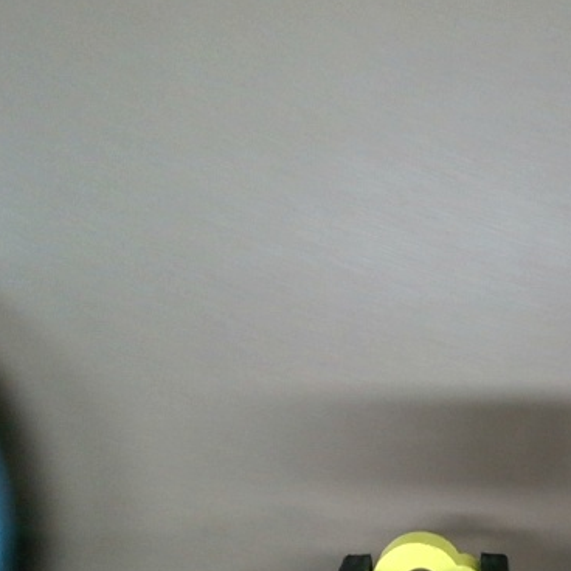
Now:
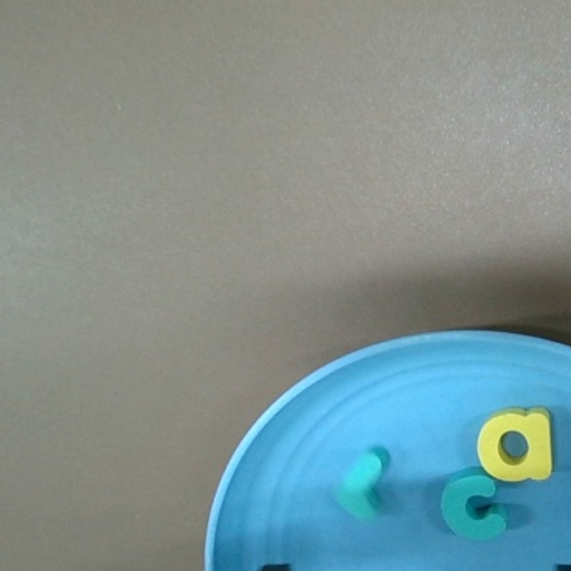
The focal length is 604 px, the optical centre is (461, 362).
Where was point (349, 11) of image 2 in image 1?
out of view
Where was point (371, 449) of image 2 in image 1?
out of view
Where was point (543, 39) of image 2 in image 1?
out of view
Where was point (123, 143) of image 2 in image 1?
out of view
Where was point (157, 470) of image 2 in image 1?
out of view
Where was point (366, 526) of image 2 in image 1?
out of view
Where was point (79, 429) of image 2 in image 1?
out of view
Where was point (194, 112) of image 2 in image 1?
out of view
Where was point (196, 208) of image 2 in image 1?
out of view
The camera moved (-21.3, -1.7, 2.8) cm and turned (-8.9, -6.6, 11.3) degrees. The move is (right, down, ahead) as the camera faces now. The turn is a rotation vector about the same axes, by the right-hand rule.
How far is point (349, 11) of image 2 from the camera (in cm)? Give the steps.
Match in image 1: out of view, so can't triangulate
Estimated depth ~ 18.7 cm
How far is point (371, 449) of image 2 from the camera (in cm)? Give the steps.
Match in image 1: out of view, so can't triangulate
Estimated depth ~ 21.6 cm
